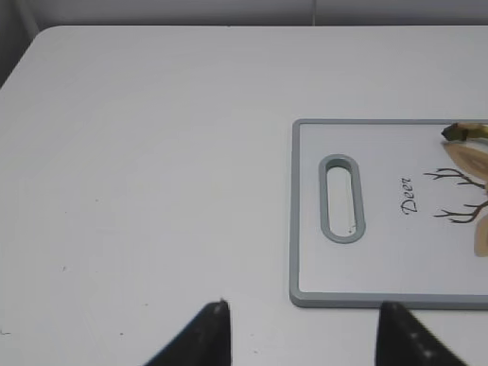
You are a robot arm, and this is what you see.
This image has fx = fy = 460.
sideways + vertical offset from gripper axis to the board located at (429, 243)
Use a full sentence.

The alignment correction needed for the board located at (429, 243) in the gripper's own frame is 4.5 in to the right and 3.8 in down.

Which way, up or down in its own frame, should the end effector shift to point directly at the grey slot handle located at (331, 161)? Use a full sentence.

For pointing at the grey slot handle located at (331, 161), the required vertical shift in the tool frame is down.

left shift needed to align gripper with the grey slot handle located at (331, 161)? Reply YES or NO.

NO

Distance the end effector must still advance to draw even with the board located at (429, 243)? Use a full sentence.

The forward distance from the fingertips along the gripper's axis to the board located at (429, 243) is 10.7 in.

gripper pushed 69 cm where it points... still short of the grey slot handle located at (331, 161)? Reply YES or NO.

NO

